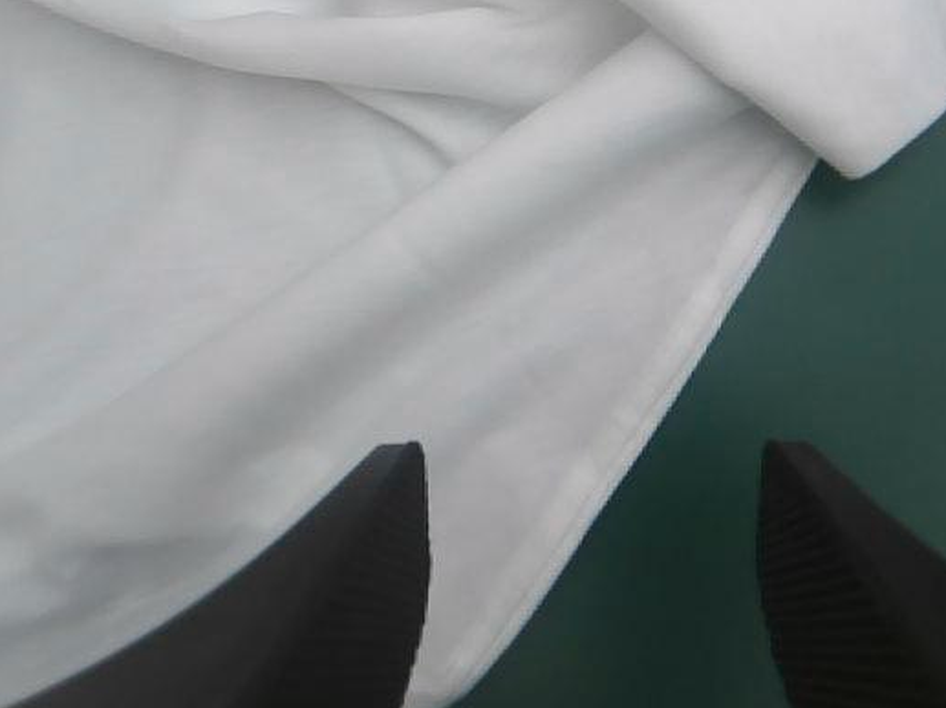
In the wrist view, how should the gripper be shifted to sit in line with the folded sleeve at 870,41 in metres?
In the wrist camera view, aligning the jaws with the folded sleeve at 870,41 takes a move of 0.068 m right and 0.048 m up.

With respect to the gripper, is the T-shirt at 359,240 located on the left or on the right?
Relative to my fingers, the T-shirt at 359,240 is on my left.

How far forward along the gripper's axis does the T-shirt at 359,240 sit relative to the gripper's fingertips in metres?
For the fingertips to be even with the T-shirt at 359,240, the arm must advance 0.123 m.

